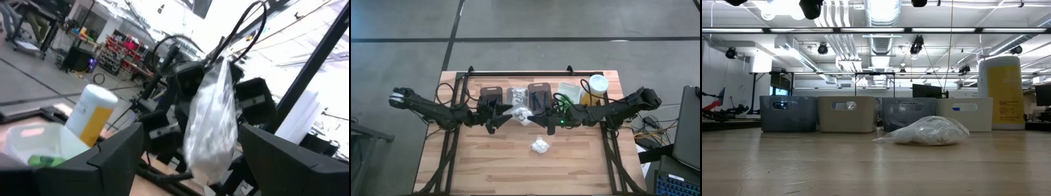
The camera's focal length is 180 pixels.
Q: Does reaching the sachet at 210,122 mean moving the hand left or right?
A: Right.
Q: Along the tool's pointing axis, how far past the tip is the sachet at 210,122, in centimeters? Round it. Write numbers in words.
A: Two centimetres.
